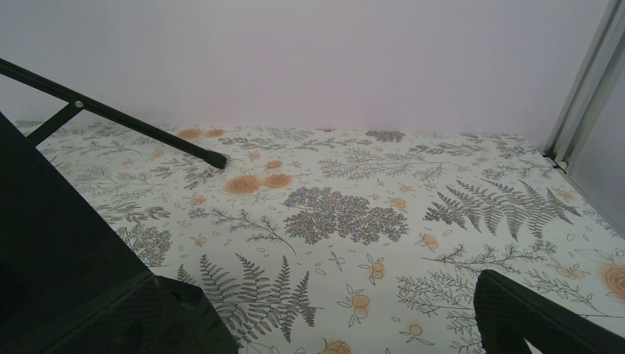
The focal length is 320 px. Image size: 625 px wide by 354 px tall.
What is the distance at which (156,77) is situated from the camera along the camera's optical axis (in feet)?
1.575

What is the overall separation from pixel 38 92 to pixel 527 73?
0.748m

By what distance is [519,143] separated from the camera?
440 mm

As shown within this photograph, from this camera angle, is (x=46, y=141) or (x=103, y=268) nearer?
(x=103, y=268)

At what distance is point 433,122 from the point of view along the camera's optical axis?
468mm

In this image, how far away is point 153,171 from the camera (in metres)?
0.402

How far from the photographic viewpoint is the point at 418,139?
1.507 ft

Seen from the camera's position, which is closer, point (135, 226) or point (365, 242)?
point (365, 242)

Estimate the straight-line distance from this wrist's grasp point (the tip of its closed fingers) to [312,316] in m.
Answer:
0.149

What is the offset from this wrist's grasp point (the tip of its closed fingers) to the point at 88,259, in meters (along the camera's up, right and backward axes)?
(0.006, -0.083, -0.017)

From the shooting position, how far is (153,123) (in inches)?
20.74

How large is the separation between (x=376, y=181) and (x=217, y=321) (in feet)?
0.794

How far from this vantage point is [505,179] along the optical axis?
36.7 cm

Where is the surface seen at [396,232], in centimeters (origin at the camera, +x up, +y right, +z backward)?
(-5.0, 7.8, -29.9)

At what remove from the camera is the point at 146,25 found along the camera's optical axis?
0.438m

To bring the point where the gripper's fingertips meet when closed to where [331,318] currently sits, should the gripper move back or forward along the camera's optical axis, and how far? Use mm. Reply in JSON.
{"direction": "forward", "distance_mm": 131}

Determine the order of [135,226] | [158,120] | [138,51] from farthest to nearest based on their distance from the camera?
[158,120] → [138,51] → [135,226]

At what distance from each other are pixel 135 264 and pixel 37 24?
536 mm

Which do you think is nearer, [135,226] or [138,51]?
[135,226]

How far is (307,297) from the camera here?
0.242 metres

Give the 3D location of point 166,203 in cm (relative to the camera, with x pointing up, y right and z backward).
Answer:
(-2.6, -16.1, -34.6)

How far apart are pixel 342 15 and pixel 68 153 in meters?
0.427

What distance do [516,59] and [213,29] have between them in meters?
0.403

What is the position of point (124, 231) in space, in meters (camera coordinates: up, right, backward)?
(-0.051, -0.186, -0.310)

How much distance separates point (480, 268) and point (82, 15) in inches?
22.93

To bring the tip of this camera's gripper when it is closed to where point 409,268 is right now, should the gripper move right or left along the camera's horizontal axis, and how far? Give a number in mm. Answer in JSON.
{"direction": "right", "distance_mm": 78}

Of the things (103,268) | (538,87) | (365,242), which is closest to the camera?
(103,268)
